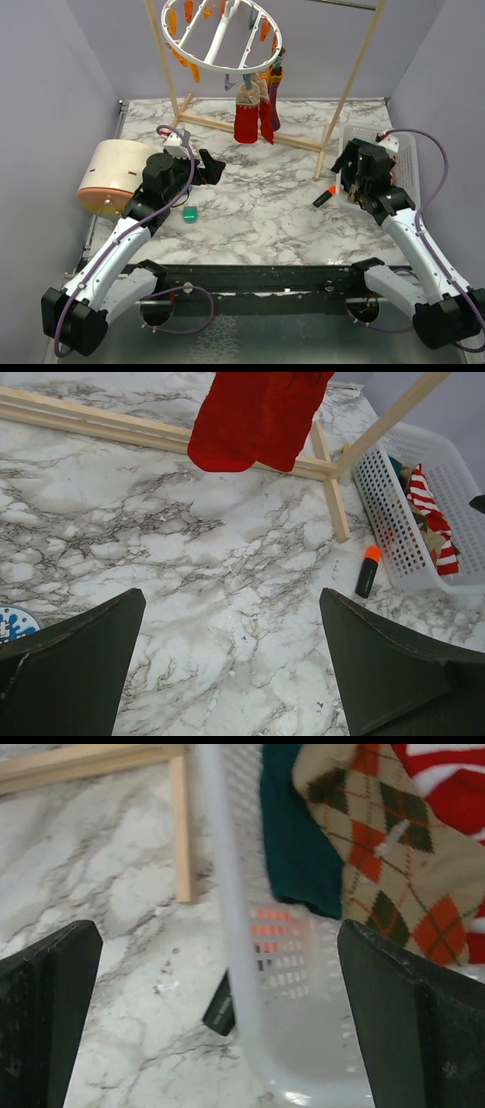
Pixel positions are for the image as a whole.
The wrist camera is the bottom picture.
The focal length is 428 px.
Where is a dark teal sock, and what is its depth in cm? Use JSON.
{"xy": [290, 847], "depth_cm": 28.8}
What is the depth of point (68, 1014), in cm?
12.1
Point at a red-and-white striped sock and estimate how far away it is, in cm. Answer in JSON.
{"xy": [479, 754], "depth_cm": 26.9}
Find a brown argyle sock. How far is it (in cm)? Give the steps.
Pixel: (392, 862)
Edges: (299, 752), (466, 941)
Span in the image = sqrt((466 - 299)^2 + (941 - 752)^2) = 252 px
True span ≈ 16.7 cm
Depth = focal length * true span / span in the image = 428 * 16.7 / 252 = 28.4 cm
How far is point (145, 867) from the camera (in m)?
0.371
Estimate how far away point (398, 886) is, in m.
0.274
